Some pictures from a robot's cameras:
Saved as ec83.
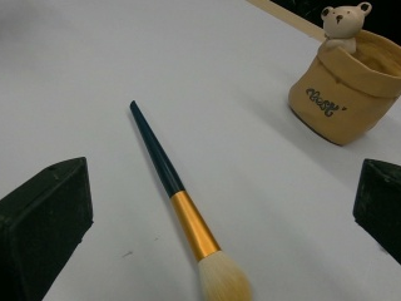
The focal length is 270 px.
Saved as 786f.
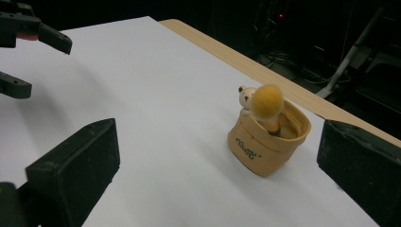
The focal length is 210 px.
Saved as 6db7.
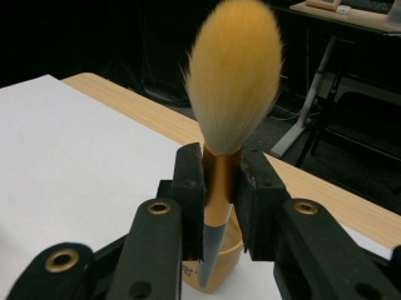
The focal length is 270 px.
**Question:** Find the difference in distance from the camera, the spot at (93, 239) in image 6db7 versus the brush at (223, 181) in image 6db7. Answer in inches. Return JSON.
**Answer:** {"answer_in": 8.3}

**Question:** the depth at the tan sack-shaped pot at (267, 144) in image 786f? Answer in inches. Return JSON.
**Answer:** {"answer_in": 8.7}

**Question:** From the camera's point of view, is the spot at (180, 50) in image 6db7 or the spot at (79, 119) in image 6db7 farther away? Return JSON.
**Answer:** {"answer": "spot at (180, 50) in image 6db7"}

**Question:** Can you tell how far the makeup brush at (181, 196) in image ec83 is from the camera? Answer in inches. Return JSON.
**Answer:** {"answer_in": 7.2}

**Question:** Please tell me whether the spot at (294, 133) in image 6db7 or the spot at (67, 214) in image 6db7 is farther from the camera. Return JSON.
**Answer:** {"answer": "spot at (294, 133) in image 6db7"}

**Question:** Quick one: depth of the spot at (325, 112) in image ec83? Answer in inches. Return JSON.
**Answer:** {"answer_in": 9.4}

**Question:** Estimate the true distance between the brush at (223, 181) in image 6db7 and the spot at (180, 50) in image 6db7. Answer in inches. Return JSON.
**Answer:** {"answer_in": 64.7}

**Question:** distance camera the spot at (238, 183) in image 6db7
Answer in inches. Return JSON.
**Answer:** {"answer_in": 3.6}

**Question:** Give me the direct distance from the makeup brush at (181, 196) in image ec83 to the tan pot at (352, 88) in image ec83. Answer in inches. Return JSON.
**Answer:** {"answer_in": 6.3}

